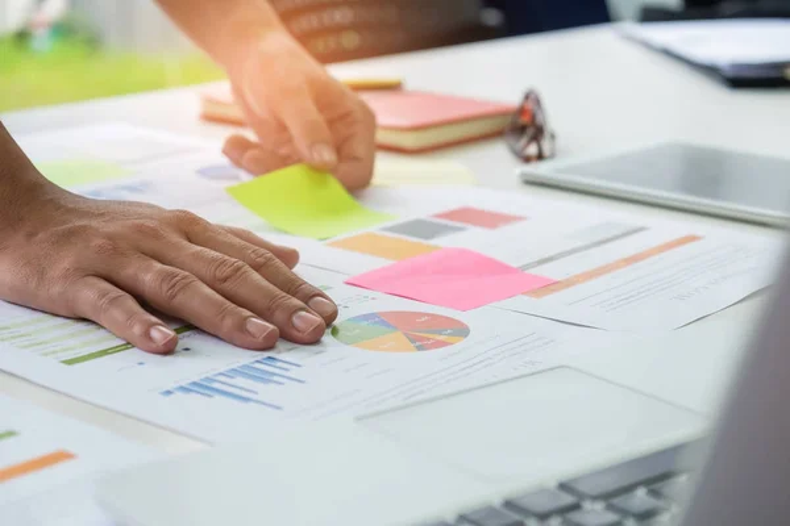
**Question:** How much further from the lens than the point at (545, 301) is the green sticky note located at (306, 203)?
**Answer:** 15.1cm

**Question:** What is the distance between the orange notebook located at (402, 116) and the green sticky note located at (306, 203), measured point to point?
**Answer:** 19.5cm

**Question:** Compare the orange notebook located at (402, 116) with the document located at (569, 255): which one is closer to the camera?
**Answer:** the document

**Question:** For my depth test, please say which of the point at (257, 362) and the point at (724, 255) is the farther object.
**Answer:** the point at (724, 255)

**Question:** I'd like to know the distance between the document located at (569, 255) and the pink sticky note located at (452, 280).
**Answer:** 7.3cm

